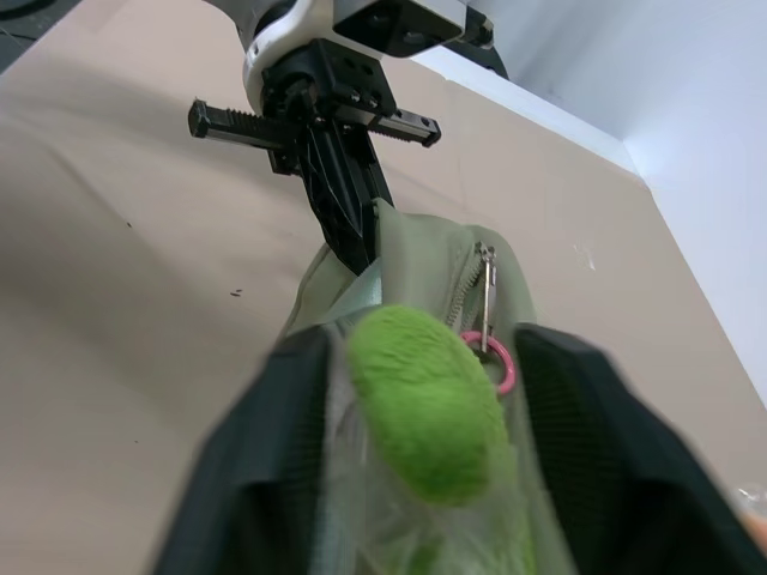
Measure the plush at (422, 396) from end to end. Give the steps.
Actual size ≈ 4.0 cm
Opposite edges: (374, 310), (478, 495)
Size in pixels = √((478 - 374)² + (495 - 310)²) = 212 px
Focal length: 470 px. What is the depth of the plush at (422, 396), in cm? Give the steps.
Depth = focal length · actual size / size in pixels = 470 · 4.0 / 212 = 8.9 cm
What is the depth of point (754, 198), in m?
0.563
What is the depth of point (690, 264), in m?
0.619
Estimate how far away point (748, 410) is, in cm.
47.6
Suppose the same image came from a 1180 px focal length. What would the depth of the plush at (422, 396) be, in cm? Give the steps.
Depth = focal length · actual size / size in pixels = 1180 · 4.0 / 212 = 22.3 cm
